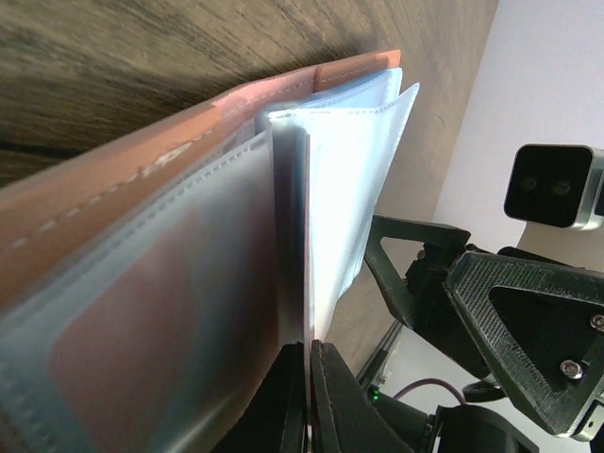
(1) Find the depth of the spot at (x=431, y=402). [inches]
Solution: 25.0 in
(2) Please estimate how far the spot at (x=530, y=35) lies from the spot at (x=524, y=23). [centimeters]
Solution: 2.1 cm
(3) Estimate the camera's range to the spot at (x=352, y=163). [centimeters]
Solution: 10.7 cm
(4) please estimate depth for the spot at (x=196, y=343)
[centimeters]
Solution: 7.4 cm
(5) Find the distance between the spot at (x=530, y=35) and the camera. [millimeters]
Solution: 537 mm
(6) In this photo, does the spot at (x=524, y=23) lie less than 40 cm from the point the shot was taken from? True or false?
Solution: false
